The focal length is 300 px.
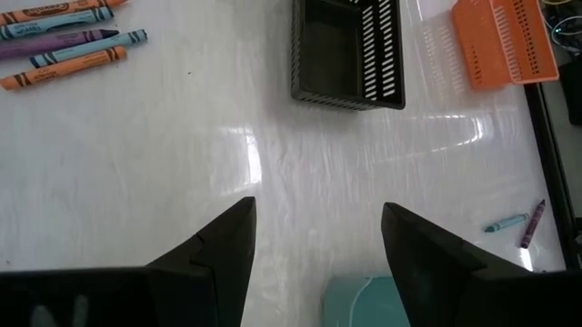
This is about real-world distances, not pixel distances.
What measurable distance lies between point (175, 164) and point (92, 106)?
76 millimetres

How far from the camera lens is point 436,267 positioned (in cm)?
7.2

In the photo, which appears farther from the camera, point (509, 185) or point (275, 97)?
point (509, 185)

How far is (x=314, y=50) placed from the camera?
12.47 inches

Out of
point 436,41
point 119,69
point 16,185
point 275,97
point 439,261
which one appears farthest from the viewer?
point 436,41

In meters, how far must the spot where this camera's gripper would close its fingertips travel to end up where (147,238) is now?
0.178

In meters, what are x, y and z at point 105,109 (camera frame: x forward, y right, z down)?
(0.231, -0.148, -0.044)

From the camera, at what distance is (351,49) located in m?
0.339

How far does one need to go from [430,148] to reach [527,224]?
0.647 feet

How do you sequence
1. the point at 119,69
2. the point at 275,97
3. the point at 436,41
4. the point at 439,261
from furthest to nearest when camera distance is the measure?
the point at 436,41, the point at 275,97, the point at 119,69, the point at 439,261

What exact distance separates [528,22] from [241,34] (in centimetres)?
42.0

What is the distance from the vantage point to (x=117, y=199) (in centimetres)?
22.6

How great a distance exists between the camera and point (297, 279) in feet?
0.901

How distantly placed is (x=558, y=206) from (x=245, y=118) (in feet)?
1.572

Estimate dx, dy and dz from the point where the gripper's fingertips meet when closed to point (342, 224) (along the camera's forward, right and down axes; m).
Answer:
(0.194, 0.041, 0.043)

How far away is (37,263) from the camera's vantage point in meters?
0.200

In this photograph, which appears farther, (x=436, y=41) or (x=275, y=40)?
(x=436, y=41)

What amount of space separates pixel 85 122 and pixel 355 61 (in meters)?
0.273

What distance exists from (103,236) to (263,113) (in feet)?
0.549

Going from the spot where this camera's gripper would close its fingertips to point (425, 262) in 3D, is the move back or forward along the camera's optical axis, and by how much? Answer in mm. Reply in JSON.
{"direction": "back", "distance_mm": 33}

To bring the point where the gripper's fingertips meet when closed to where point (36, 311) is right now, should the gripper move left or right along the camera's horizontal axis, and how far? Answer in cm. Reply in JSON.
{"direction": "left", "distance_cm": 4.4}

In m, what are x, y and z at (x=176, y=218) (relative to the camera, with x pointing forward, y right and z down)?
(0.241, -0.095, 0.044)

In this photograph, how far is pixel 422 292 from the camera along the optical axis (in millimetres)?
79

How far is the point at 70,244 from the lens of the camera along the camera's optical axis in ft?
0.687

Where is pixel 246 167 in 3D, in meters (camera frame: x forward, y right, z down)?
(0.271, -0.042, 0.002)

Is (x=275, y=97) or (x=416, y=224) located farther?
(x=275, y=97)

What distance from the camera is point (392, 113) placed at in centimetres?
35.3
